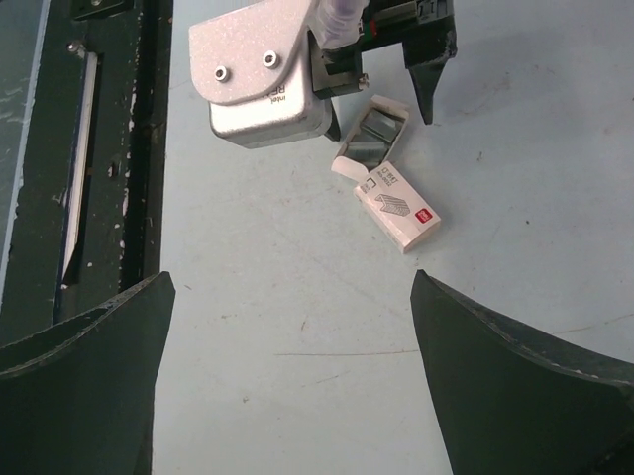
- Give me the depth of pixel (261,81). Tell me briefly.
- Pixel (261,81) lies at roughly 144 millimeters from the camera.
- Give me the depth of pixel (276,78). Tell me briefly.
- Pixel (276,78) lies at roughly 142 millimeters from the camera.
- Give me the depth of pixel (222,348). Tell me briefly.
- Pixel (222,348) lies at roughly 299 millimeters from the camera.
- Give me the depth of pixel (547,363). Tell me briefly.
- Pixel (547,363) lies at roughly 77 millimeters from the camera.
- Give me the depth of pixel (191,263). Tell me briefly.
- Pixel (191,263) lies at roughly 323 millimeters from the camera.
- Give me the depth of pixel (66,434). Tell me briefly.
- Pixel (66,434) lies at roughly 78 millimeters from the camera.
